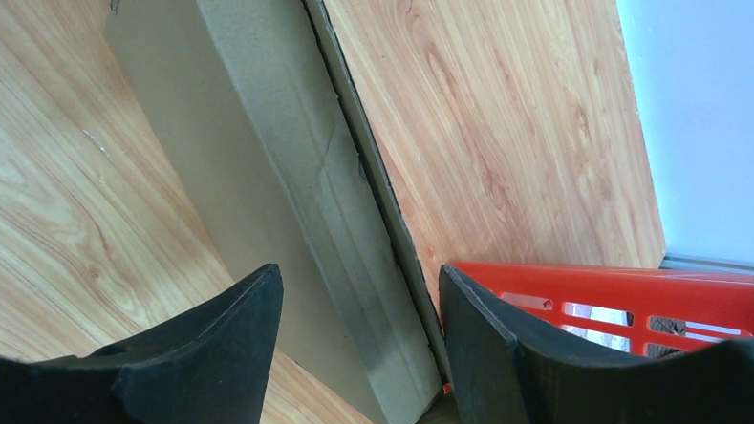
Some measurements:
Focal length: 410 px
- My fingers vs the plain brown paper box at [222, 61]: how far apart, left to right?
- The horizontal offset in the image from the tool tip to the plain brown paper box is 0.03 m to the left.
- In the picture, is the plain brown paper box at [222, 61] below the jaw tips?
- No.
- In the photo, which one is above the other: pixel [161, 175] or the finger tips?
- In the photo, pixel [161, 175] is above the finger tips.
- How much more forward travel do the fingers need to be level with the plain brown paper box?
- Along where the gripper points, the separation between its tips and the plain brown paper box is 0.03 m.
